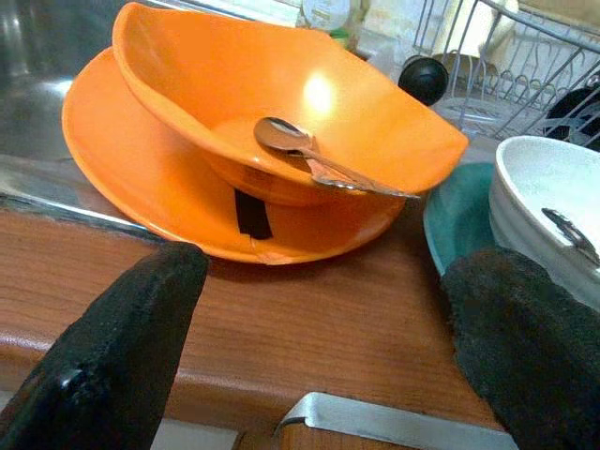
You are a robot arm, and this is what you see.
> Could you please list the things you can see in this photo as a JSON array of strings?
["orange bowl", "orange plate", "spoon", "white bowl", "teal dish", "metal utensil in the white bowl", "wire dish rack", "metal sink", "brown wooden-looking countertop", "black gripper fingers"]
> How far does the camera sit from the surface at (39, 237), in millimeters? Format: JSON
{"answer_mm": 164}
> Do you think the surface at (160, 43) or the surface at (495, 412) is closer to the camera? Format: JSON
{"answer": "surface at (495, 412)"}
> Tell me the distance between the camera and the surface at (271, 42). Measure in millimeters. Format: JSON
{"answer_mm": 269}
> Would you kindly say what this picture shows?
It shows a kitchen counter beside a metal sink, with orange, white and teal dishes and some metal cutlery, seen between two black gripper fingers.
> Which of the orange bowl at pixel (282, 103) and the surface at (436, 241) is the camera farther from? Format: JSON
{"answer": "orange bowl at pixel (282, 103)"}
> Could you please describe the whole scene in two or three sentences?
An orange bowl with cutlery resting in it sits on an orange plate, at the edge of a metal sink and a brown wood-look counter. To the right, a white bowl holding a metal utensil sits by a teal dish, with a wire dish rack behind. Two dark gripper fingers reach in from the lower corners.
